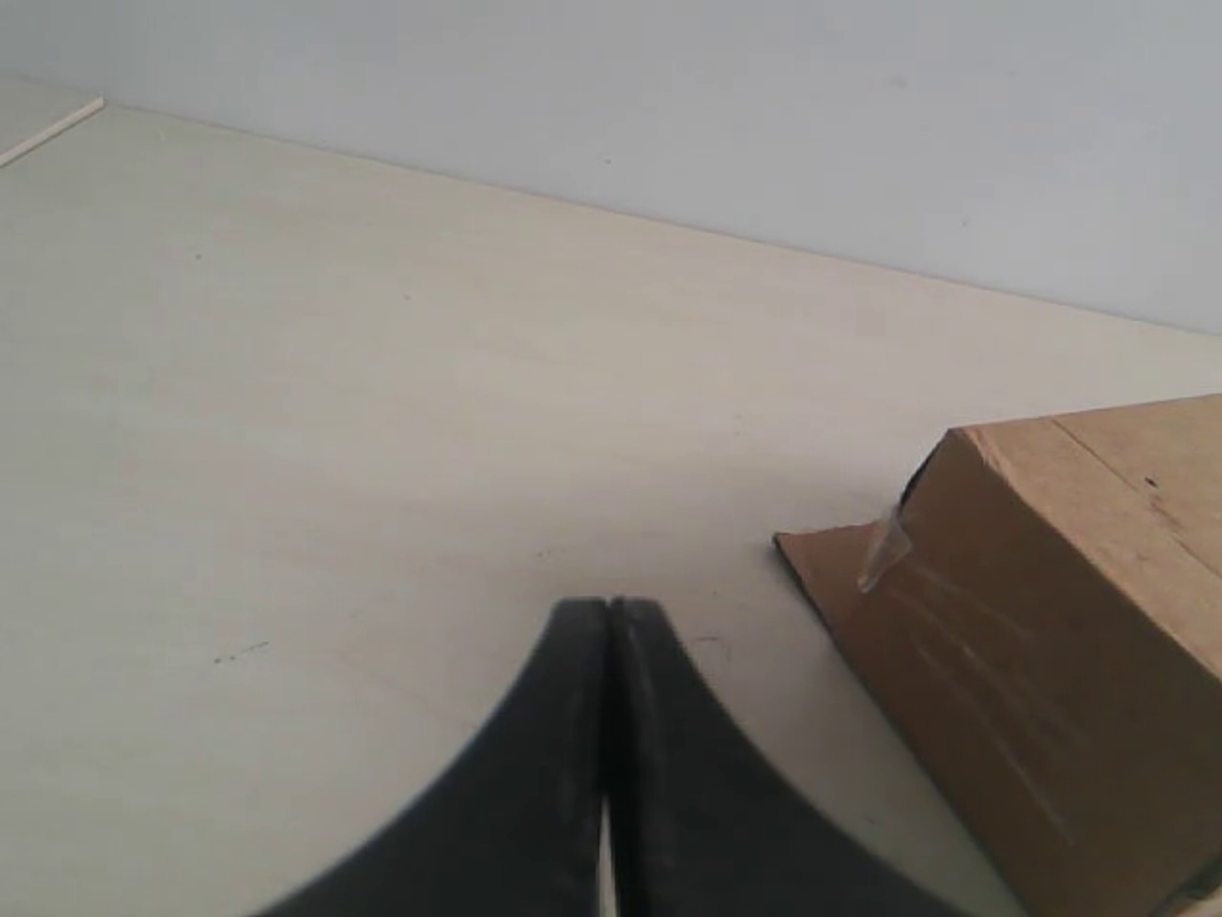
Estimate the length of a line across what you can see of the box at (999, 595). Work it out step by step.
Real size ~ 14.1 cm
Opposite edges: (999, 425), (999, 868)
Size in the image = 868 - 425 = 443 px
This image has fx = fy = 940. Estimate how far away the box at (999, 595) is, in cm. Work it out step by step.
Depth = focal length * real size / size in the image = 940 * 14.1 / 443 = 29.9 cm
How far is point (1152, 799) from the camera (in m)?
0.252
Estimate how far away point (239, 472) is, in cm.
39.2
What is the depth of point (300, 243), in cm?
56.3
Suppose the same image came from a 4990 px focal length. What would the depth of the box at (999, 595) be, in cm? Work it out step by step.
Depth = focal length * real size / size in the image = 4990 * 14.1 / 443 = 158.8 cm
